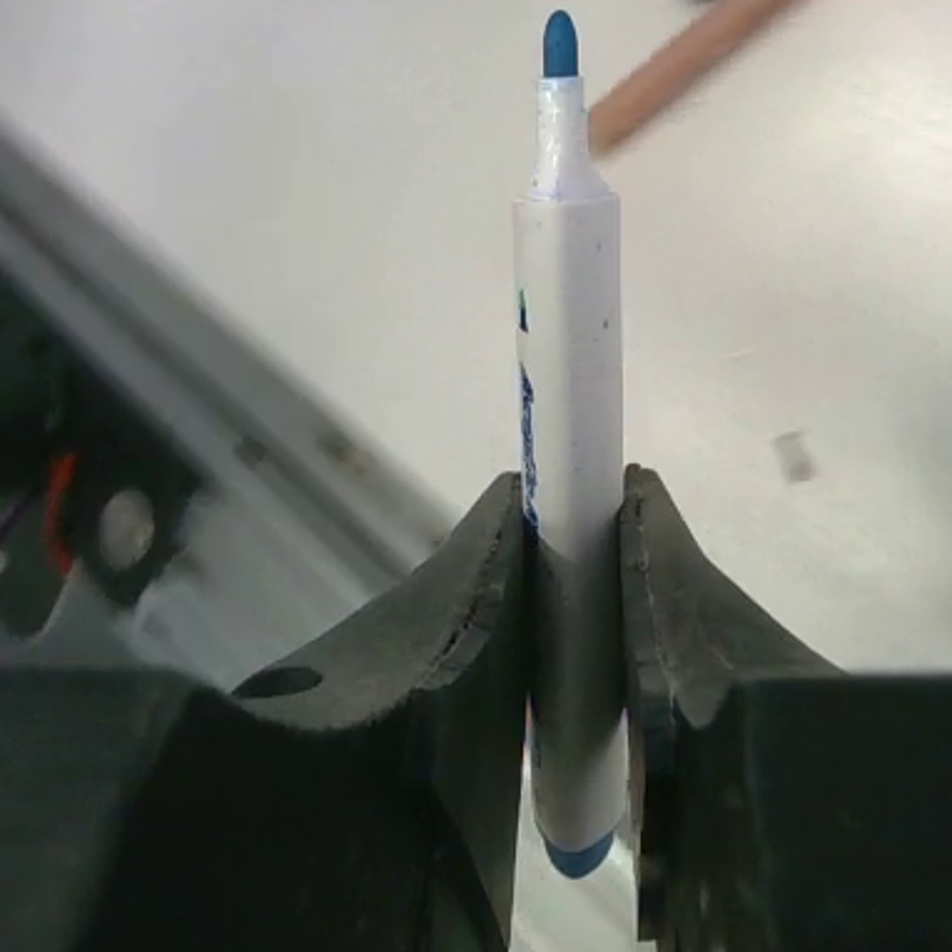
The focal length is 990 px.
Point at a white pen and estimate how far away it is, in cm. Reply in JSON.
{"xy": [569, 213], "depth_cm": 10.8}
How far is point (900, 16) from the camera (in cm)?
22.4
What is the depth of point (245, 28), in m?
0.361
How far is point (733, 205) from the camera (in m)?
0.245
